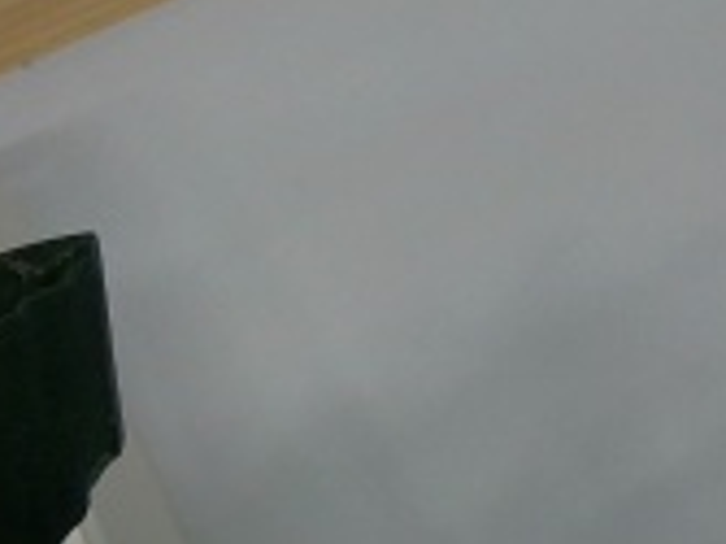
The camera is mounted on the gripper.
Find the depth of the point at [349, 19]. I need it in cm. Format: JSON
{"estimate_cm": 34}
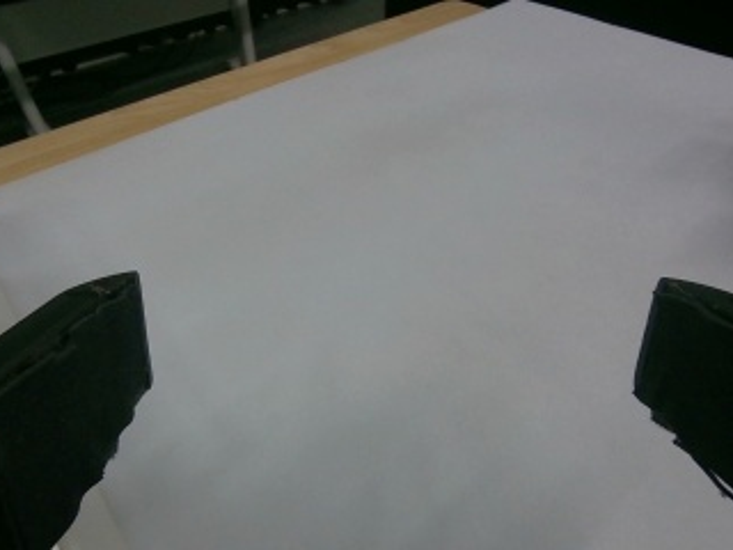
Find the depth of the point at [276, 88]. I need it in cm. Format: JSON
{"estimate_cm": 43}
